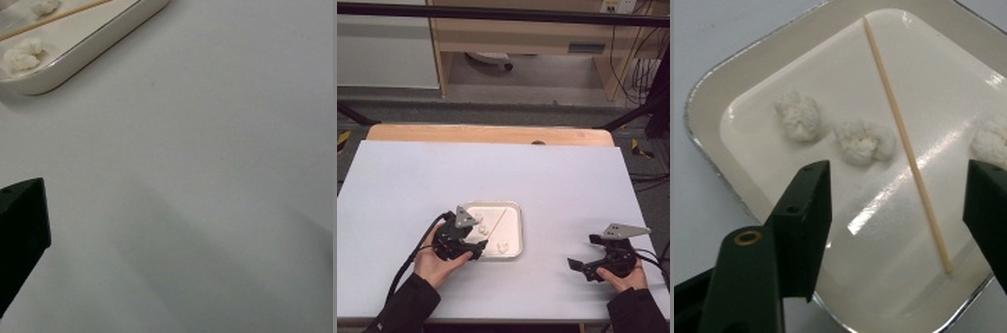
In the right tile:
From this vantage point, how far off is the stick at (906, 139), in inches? About 5.7 inches from the camera.
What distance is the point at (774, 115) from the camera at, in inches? 6.2 inches, roughly.
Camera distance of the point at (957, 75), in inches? Looks like 6.3 inches.
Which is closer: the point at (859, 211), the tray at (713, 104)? The nearer one is the point at (859, 211).
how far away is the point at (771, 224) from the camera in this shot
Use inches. It's roughly 2.7 inches from the lens.
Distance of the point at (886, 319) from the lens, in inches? Around 4.4 inches.
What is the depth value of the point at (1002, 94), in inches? The camera is 6.0 inches from the point at (1002, 94).
